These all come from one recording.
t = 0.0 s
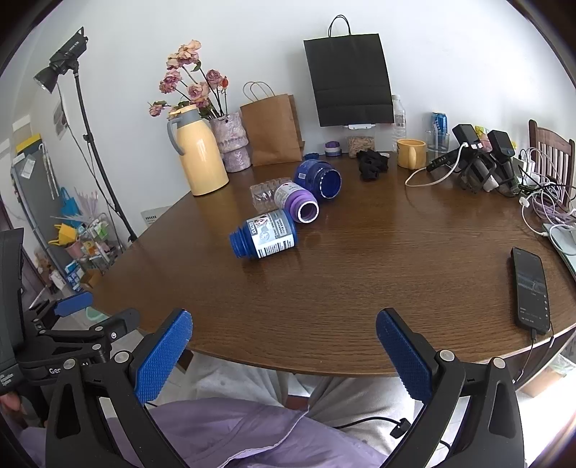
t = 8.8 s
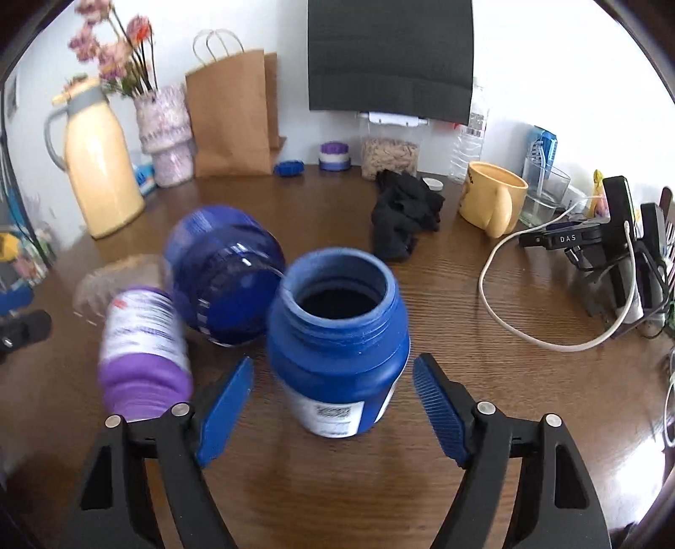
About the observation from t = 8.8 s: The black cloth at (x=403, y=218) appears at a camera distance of 264mm.
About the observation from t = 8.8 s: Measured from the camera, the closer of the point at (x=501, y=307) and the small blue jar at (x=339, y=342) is the small blue jar at (x=339, y=342).
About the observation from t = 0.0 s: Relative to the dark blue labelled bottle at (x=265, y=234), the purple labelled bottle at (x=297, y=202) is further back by 60mm.
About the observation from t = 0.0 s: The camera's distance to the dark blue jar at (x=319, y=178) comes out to 421mm.
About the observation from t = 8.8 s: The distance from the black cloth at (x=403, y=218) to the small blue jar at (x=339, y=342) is 216mm.
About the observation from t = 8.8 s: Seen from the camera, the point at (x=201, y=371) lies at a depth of 169mm.
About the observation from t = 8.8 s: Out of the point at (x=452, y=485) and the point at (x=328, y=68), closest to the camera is the point at (x=452, y=485).
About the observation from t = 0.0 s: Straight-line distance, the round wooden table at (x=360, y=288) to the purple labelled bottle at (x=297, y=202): 188mm.
